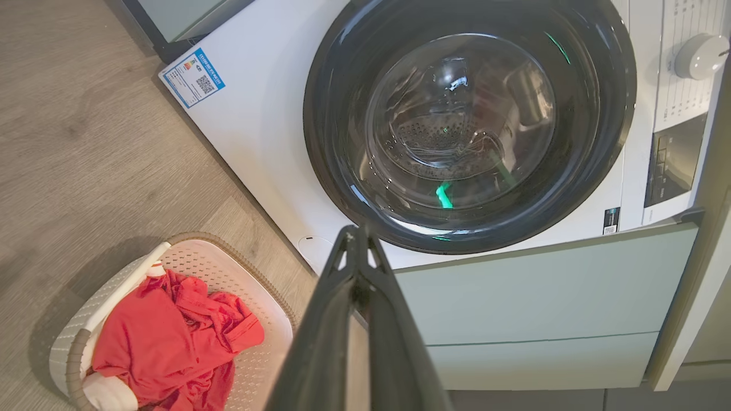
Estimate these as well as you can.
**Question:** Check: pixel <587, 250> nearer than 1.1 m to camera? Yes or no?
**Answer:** Yes.

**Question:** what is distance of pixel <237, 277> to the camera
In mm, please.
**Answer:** 438 mm.

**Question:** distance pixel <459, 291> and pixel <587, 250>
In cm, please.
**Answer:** 31.0 cm.

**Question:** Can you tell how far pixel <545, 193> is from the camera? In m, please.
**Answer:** 0.481 m.

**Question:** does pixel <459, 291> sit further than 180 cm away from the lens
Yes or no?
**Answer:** No.

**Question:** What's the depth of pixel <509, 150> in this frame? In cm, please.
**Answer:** 47.6 cm.

